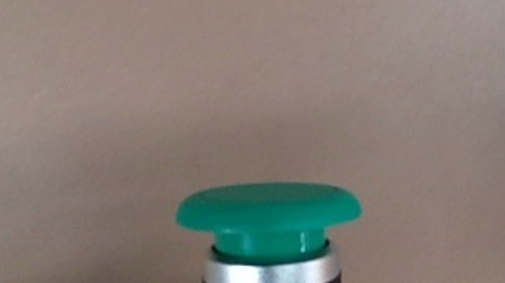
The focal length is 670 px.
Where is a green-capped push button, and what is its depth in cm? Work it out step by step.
Pixel: (262, 223)
Edge pixels: (179, 223), (342, 223)
Span in pixels = 342 − 179 = 163 px
Actual span ≈ 3.5 cm
Depth = focal length × actual span / span in pixels = 670 × 3.5 / 163 = 14.4 cm
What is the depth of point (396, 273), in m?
0.323
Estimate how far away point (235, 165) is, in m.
0.315
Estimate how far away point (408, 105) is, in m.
0.311
